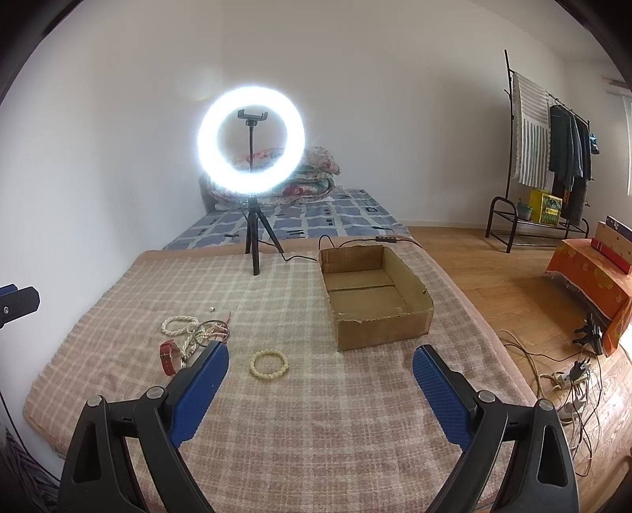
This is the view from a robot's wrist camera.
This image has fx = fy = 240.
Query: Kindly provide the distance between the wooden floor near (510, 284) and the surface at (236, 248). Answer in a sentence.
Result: My estimate is 140.6 cm.
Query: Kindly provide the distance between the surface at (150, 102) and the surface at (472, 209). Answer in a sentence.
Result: My estimate is 240.8 cm.
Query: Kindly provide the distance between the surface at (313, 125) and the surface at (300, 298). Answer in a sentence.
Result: My estimate is 152.0 cm.
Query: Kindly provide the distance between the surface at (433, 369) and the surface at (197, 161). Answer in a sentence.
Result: My estimate is 144.6 cm.
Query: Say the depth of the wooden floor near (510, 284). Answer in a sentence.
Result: The depth is 107.3 cm.
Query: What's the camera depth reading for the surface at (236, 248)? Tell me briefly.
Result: Depth: 75.6 cm.
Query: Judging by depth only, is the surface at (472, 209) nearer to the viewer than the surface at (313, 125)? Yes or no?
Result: No.
